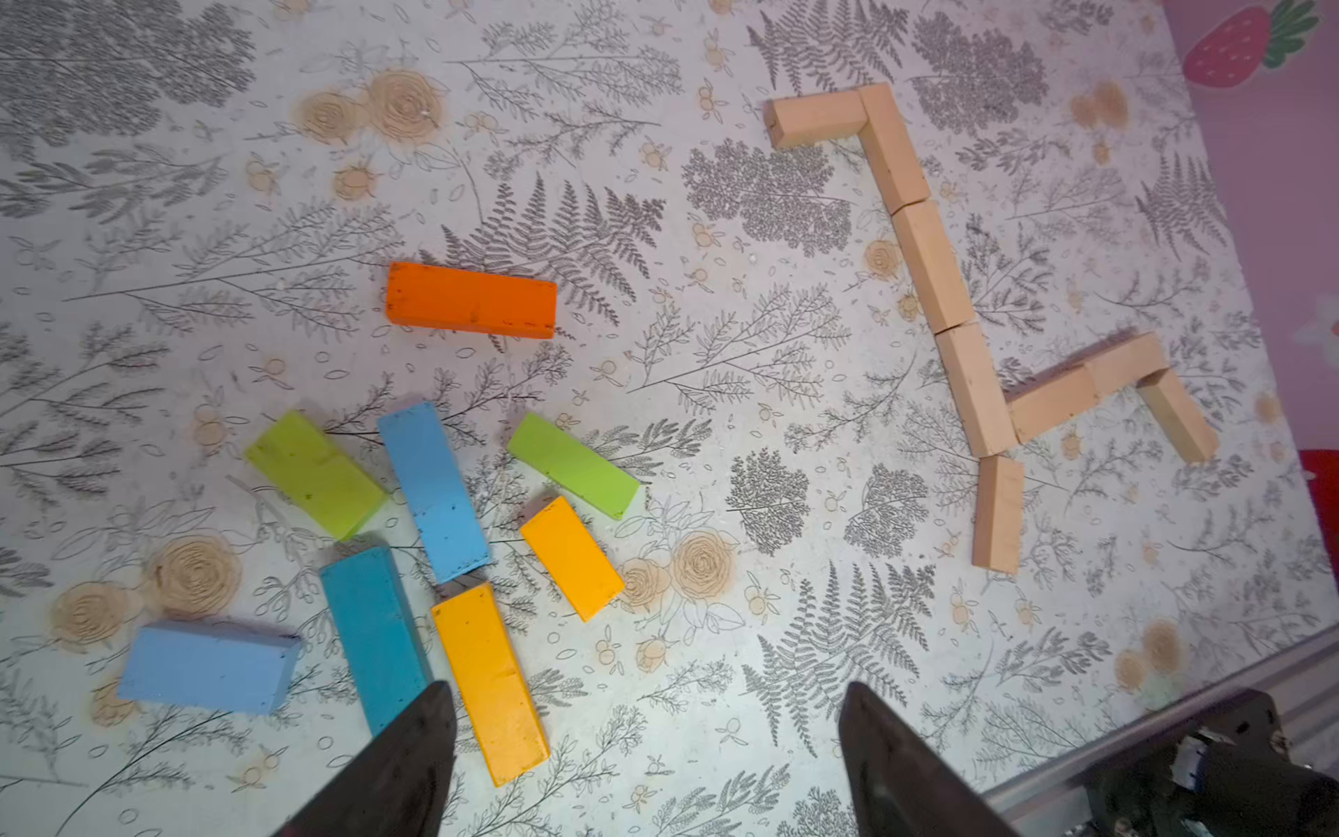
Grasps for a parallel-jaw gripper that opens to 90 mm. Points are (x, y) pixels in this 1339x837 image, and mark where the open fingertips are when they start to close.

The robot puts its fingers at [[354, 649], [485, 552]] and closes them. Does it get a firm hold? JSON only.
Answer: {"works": false, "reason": "slips"}

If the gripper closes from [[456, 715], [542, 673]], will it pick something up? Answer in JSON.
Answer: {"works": true}

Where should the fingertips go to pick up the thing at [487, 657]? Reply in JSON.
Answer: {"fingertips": [[448, 700], [540, 651]]}

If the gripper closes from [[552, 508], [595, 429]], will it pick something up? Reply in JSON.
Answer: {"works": false, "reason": "blocked"}

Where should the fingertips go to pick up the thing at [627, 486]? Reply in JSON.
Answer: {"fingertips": [[503, 429], [639, 506]]}

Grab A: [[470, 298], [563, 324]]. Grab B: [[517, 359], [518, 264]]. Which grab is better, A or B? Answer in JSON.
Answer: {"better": "B", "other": "finger_hits_object"}

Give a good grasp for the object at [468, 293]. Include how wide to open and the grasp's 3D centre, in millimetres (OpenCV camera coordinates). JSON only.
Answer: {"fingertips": [[473, 352], [480, 260]], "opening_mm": 51, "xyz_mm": [-100, -69, 268]}

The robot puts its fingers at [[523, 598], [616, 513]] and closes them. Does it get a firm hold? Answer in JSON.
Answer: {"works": false, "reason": "blocked"}

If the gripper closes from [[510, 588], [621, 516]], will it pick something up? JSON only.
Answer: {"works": false, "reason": "blocked"}

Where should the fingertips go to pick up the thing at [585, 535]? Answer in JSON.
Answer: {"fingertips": [[529, 490], [616, 619]]}

